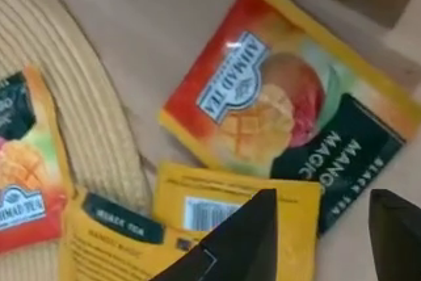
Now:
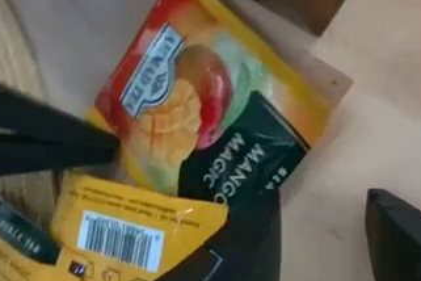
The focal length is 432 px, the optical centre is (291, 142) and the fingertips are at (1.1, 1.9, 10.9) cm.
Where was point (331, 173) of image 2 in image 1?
out of view
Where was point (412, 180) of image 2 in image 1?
out of view
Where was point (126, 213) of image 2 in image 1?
[227, 196]
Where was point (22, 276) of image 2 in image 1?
[133, 255]
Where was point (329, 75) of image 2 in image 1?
[404, 65]
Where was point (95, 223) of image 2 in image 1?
[198, 206]
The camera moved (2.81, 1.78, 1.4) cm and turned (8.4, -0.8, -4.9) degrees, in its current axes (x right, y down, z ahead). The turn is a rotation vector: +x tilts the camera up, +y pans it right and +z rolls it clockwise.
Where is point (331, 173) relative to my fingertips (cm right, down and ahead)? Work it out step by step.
Match in image 1: out of view, so can't triangulate
Depth by eye ≈ 11.8 cm
Right of the camera = (x - centre x) · depth / focal length = (331 - 291) · 11.8 / 432 = 1.1 cm
Down from the camera = (y - centre y) · depth / focal length = (173 - 142) · 11.8 / 432 = 0.8 cm
Offset = (right, down, depth) - fingertips = (1.1, 0.8, 11.8) - (1.1, 1.9, 10.9) = (0.0, -1.1, 0.9) cm
If I closed now, would that point be between the fingertips? maybe
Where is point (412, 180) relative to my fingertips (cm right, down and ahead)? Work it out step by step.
Match in image 1: out of view, so can't triangulate
Depth by eye ≈ 11.0 cm
Right of the camera = (x - centre x) · depth / focal length = (412 - 291) · 11.0 / 432 = 3.1 cm
Down from the camera = (y - centre y) · depth / focal length = (180 - 142) · 11.0 / 432 = 1.0 cm
Offset = (right, down, depth) - fingertips = (3.1, 1.0, 11.0) - (1.1, 1.9, 10.9) = (2.0, -0.9, 0.1) cm
If I closed now, would that point be between the fingertips? maybe
